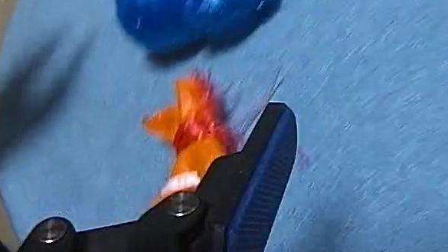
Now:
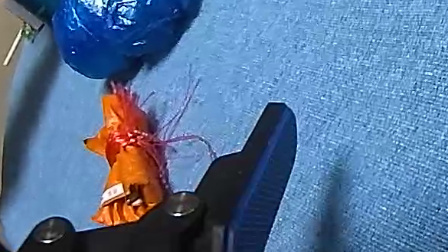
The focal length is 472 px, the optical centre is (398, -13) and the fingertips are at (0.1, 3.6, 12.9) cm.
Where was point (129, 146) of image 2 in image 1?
[208, 136]
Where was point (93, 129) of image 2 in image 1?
[151, 108]
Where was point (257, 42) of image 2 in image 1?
[357, 56]
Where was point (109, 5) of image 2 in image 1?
out of view
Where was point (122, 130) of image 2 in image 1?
[200, 118]
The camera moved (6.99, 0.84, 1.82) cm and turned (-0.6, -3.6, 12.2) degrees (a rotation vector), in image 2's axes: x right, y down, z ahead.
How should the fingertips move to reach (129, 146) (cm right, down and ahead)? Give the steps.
In image 1: (208, 136)
Lens distortion: too large to triangulate
Depth ≈ 19.4 cm
Right of the camera ≈ -13.2 cm
Down from the camera ≈ 7.8 cm
From the fingertips = (right, down, depth) − fingertips = (-13.2, 7.8, 19.4) − (0.1, 3.6, 12.9) = (-13.3, 4.2, 6.5) cm
Between the fingers? no
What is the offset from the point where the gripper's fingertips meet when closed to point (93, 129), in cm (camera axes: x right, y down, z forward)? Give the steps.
In image 1: (151, 108)
Lens distortion: too large to triangulate
Depth ≈ 26.5 cm
Right of the camera ≈ -21.0 cm
Down from the camera ≈ 9.8 cm
From the fingertips = (right, down, depth) − fingertips = (-21.0, 9.8, 26.5) − (0.1, 3.6, 12.9) = (-21.1, 6.2, 13.6) cm
Between the fingers? no
